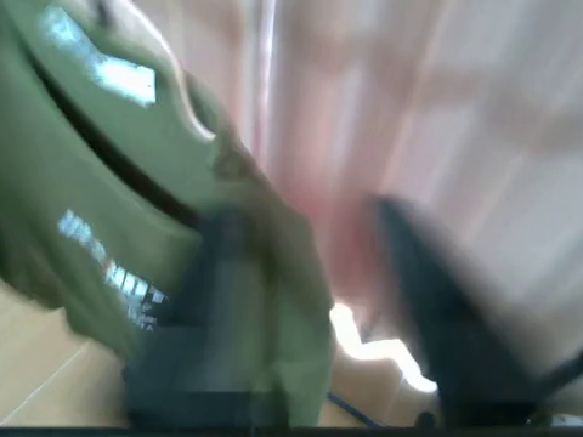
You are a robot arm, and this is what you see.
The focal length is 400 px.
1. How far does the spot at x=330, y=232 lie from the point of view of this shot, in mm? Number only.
985
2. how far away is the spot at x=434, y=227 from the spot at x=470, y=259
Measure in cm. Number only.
10.5
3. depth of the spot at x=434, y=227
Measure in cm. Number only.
82.4
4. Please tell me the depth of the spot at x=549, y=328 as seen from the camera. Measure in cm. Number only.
89.8
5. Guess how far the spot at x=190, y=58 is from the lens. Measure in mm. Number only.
779
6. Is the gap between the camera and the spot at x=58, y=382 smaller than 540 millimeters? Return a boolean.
false
